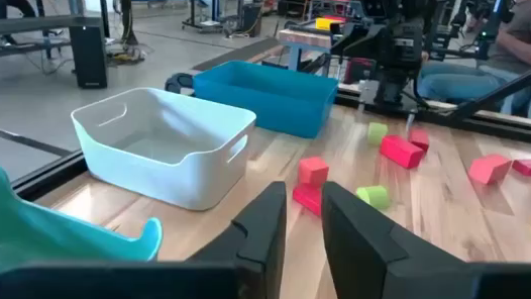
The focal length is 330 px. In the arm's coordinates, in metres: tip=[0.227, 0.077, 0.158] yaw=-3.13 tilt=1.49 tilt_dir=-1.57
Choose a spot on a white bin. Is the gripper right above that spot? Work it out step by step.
White bin: pixel (164, 144)
Where the gripper would land: below the picture
Error right in the picture: about -0.170 m
Error up in the picture: about 0.351 m
Picture right, in the arm's axes = (cos(yaw), sin(yaw)) = (cos(-3.13), sin(-3.13)) = (-1.000, -0.012)
Picture up, in the arm's axes = (-sin(yaw), cos(yaw)) = (0.012, -1.000)
Move = error right * picture right + error up * picture up = -0.170 * (-1.000, -0.012) + 0.351 * (0.012, -1.000) = (0.174, -0.349) m
New position = tip + move = (0.227, 0.077) + (0.174, -0.349) = (0.401, -0.272) m
Distance to move = sqrt(0.174^2 + (-0.349)^2) = 0.390 m
Lined up (within 0.02 m)? 0.390 >= 0.02, so no
